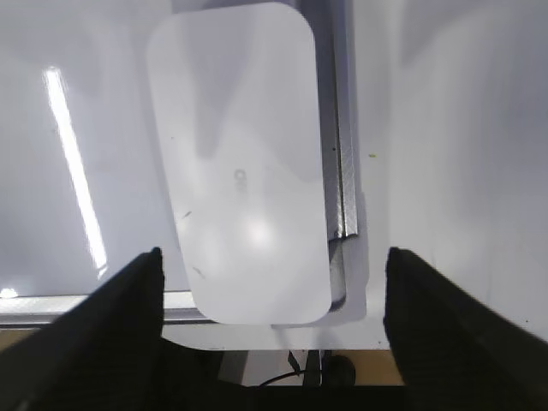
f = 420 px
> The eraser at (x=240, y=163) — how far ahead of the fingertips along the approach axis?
The remaining forward travel before the fingers are even with the eraser at (x=240, y=163) is 4.5 centimetres.
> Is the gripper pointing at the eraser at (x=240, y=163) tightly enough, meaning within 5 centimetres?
yes
